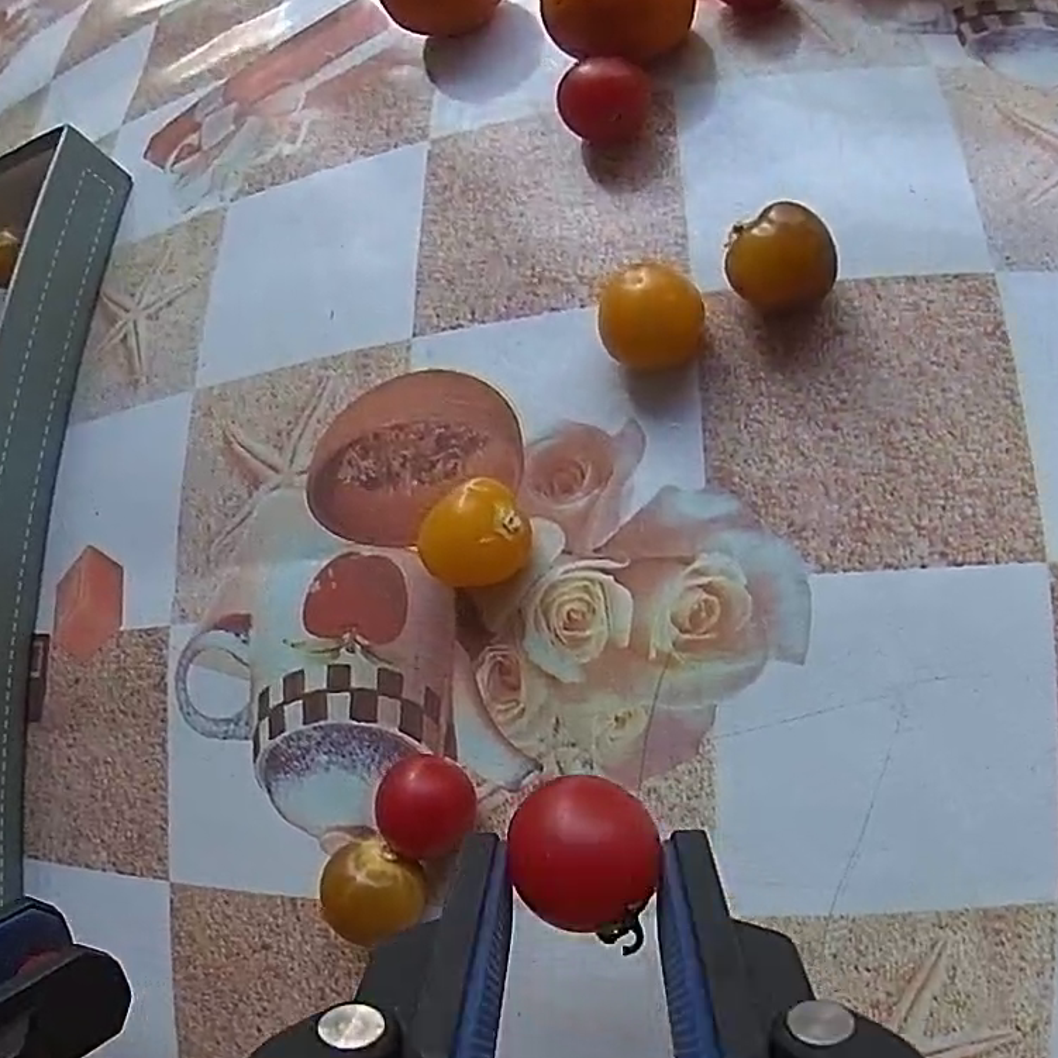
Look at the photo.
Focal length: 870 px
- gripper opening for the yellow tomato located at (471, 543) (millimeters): 22
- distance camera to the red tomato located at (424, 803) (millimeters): 158
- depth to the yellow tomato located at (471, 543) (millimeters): 162
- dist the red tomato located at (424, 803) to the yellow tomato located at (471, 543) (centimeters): 5.0
